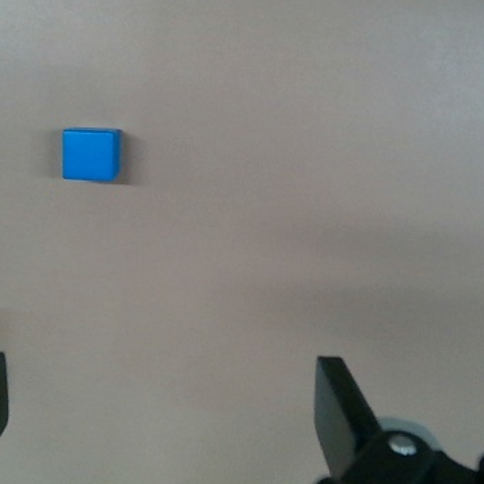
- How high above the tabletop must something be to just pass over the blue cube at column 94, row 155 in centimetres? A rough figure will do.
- Its top is 6 cm up.
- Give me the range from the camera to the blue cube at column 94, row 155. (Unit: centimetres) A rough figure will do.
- I'd say 51 cm.
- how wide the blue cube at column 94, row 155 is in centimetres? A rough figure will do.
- 6 cm wide.
